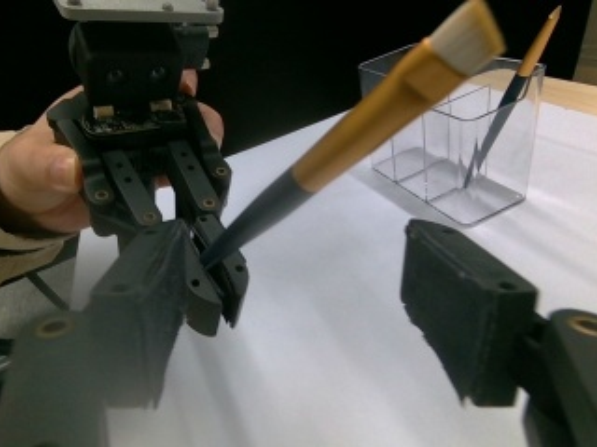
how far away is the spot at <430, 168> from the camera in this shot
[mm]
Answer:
Around 315 mm.
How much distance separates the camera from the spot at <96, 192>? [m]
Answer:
Around 0.154 m.
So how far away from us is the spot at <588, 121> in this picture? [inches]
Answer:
Around 15.1 in.
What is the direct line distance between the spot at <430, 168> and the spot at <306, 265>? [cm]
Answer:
Around 11.8 cm.
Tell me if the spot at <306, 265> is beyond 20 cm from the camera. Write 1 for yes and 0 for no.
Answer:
1
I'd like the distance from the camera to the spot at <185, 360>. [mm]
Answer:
Around 262 mm.
